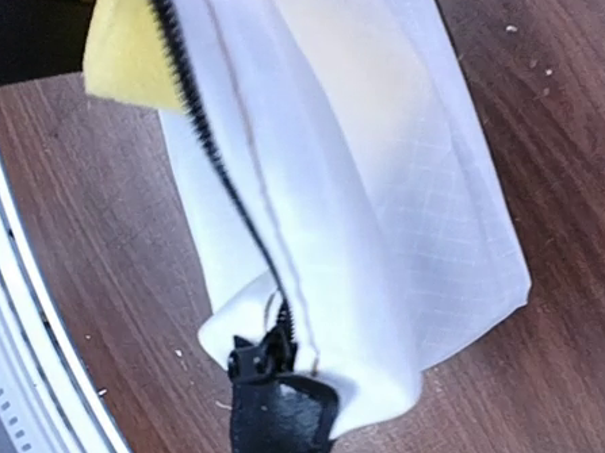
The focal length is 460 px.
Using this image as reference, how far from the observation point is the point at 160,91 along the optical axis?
0.069 m

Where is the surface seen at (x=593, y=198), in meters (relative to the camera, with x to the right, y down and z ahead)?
(0.106, -0.012, 0.145)

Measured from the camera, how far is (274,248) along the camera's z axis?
2.38 inches

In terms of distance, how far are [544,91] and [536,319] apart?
8.5 centimetres

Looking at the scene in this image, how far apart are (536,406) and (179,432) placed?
0.173 meters

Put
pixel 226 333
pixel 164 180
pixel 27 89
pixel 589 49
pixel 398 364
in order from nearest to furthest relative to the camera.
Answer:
pixel 398 364
pixel 226 333
pixel 589 49
pixel 164 180
pixel 27 89

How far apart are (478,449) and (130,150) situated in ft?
0.694

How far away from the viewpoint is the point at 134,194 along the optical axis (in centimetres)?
21.8

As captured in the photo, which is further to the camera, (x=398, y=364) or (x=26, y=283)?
(x=26, y=283)

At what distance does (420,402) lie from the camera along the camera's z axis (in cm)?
17.1

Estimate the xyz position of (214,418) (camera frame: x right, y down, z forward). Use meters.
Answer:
(-0.043, 0.093, 0.208)

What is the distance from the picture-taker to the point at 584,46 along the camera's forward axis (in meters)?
0.142

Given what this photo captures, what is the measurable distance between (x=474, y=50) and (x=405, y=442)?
0.160m

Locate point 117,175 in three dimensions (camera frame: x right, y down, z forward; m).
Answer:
(-0.095, -0.027, 0.222)

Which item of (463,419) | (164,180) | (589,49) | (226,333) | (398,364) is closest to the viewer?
(398,364)

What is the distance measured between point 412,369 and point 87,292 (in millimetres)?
214

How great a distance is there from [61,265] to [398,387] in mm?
232

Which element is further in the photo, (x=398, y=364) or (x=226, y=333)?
(x=226, y=333)

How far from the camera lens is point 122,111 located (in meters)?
0.219

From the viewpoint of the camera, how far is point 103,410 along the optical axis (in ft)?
0.779

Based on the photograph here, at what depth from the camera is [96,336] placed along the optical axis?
0.234 m

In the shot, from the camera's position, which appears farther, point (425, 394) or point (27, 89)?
point (27, 89)

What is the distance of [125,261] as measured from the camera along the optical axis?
0.222 meters
